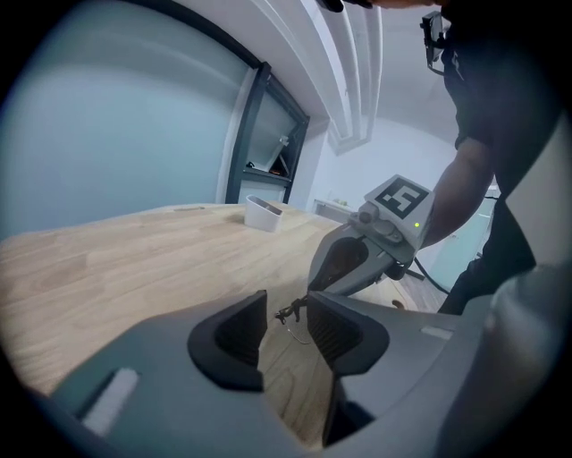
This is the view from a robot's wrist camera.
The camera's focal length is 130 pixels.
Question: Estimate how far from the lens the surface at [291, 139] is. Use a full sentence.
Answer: In this image, the depth of the surface at [291, 139] is roughly 5.3 ft.

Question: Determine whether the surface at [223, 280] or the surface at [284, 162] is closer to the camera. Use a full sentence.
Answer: From the camera's viewpoint, the closer of the surface at [223, 280] and the surface at [284, 162] is the surface at [223, 280].

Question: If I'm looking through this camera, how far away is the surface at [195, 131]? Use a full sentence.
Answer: The camera sees the surface at [195, 131] at a depth of 2.0 ft.

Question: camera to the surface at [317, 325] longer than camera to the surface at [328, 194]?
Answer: No.

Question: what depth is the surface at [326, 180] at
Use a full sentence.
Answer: The picture puts the surface at [326, 180] at a depth of 7.8 ft.

